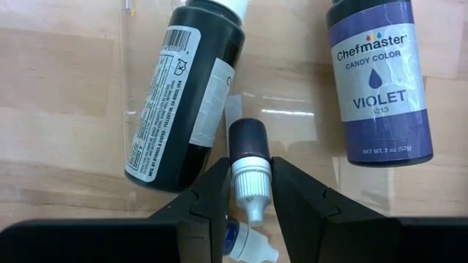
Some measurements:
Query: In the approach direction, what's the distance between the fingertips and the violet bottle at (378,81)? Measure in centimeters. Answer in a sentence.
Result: The along-axis distance from the fingertips to the violet bottle at (378,81) works out to 0.8 centimeters.
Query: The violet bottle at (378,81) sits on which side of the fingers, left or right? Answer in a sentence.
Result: For alignment with the violet bottle at (378,81), the direction of travel is right.
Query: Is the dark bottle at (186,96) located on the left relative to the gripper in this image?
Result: Yes.
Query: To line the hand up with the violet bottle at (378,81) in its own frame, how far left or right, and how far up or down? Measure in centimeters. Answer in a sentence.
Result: Move the gripper 5.3 centimeters to the right and 3.9 centimeters up.
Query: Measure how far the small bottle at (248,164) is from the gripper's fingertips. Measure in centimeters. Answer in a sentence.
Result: The small bottle at (248,164) sits 1.5 centimeters from the gripper's fingertips.
